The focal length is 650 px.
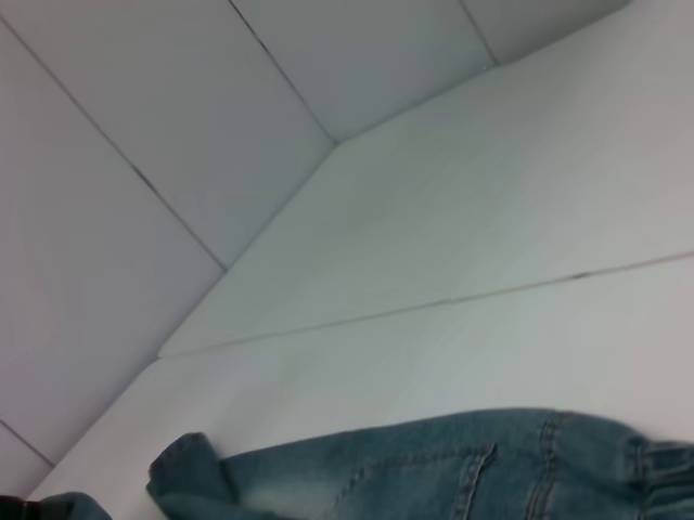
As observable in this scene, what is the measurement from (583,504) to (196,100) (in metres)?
0.949

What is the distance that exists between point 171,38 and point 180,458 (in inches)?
28.99

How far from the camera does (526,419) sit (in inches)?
15.49

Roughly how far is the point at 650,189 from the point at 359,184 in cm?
56.0

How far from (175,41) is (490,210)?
0.668m

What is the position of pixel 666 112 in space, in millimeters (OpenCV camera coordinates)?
(285, -137, 604)

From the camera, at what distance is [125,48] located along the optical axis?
3.349 ft

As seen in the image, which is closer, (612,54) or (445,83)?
(612,54)

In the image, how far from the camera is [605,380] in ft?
1.305

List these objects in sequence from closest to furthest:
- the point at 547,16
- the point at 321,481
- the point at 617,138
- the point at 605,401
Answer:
the point at 605,401 < the point at 321,481 < the point at 617,138 < the point at 547,16

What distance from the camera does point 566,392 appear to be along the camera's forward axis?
409 millimetres

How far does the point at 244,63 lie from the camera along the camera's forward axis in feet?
3.840

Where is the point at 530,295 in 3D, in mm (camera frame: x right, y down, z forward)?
(138, 26, 513)

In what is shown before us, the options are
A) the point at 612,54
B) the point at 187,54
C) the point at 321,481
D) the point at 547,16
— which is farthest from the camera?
the point at 187,54

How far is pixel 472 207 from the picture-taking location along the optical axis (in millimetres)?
707

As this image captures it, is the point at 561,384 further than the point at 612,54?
No

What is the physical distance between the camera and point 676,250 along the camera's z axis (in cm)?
44.9

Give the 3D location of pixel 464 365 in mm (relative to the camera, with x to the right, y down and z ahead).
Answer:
(84, 78, 495)

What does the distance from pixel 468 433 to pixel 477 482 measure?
0.168 ft

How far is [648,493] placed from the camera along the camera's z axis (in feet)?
0.985

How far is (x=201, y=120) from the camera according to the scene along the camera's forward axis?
1.098m

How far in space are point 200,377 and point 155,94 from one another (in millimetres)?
486
